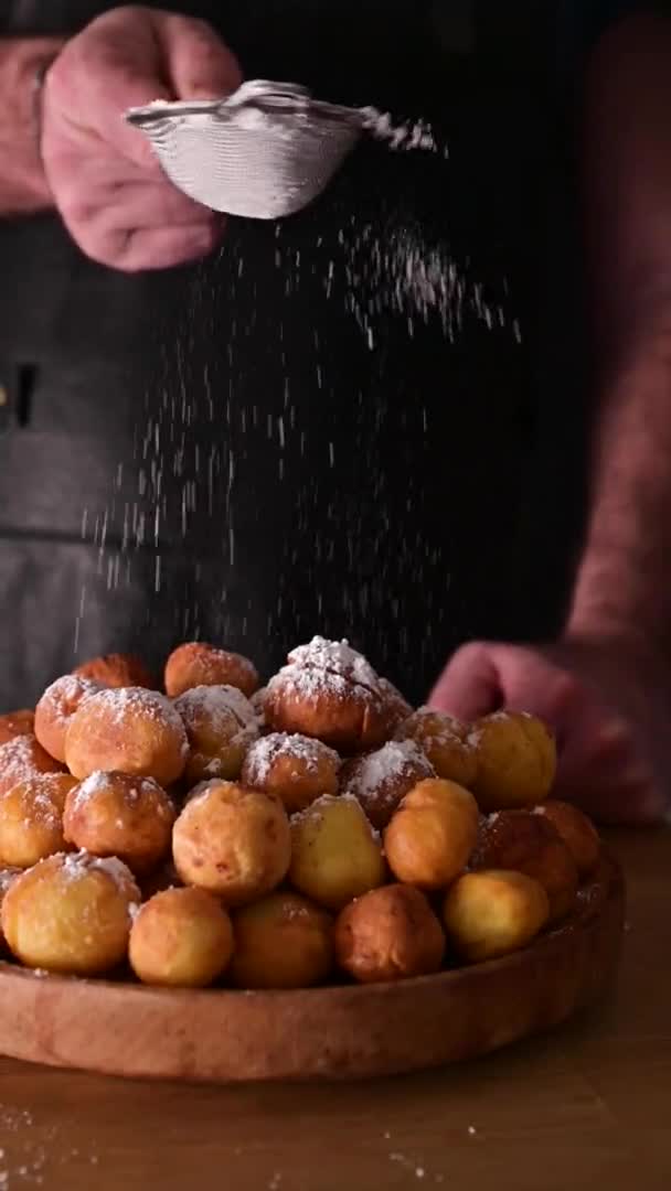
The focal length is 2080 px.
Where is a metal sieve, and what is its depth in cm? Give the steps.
Location: (252, 147)
Edges: (128, 120), (352, 147)
Size in pixels = sqrt((352 - 128)**2 + (147 - 120)**2) = 226 px
Real size ~ 9.2 cm
Distance from the camera = focal length * real size / size in pixels = 2080 * 9.2 / 226 = 84.7 cm
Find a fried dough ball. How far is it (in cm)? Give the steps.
Location: (330, 698)
Edges: (276, 674), (392, 727)
Size in pixels = sqrt((392 - 276)**2 + (727 - 674)**2) = 128 px
Real size ~ 3.6 cm
Distance from the camera = focal length * real size / size in pixels = 2080 * 3.6 / 128 = 58.5 cm
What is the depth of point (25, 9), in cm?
85.0
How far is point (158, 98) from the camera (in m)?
0.846
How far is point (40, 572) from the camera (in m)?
0.875
